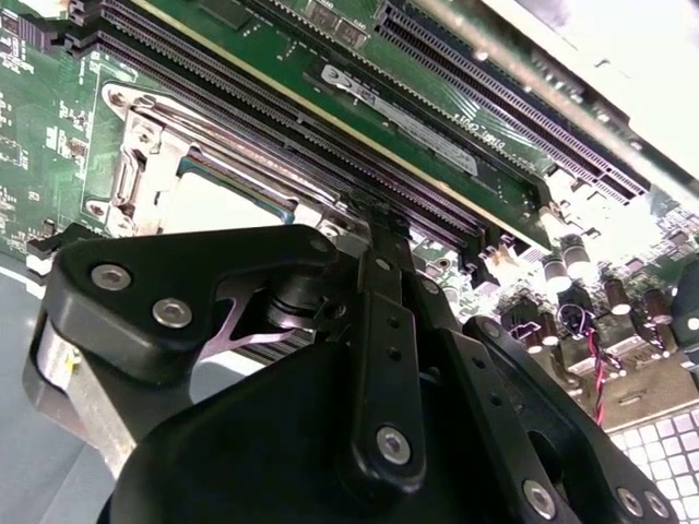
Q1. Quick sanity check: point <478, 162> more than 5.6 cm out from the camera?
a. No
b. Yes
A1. b

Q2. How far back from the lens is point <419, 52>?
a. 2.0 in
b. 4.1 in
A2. b

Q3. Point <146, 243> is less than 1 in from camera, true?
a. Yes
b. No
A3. b

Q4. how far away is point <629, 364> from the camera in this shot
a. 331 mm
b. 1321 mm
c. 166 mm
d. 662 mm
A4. c

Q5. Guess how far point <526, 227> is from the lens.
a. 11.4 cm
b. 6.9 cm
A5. a

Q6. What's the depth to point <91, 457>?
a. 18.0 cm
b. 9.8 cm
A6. a

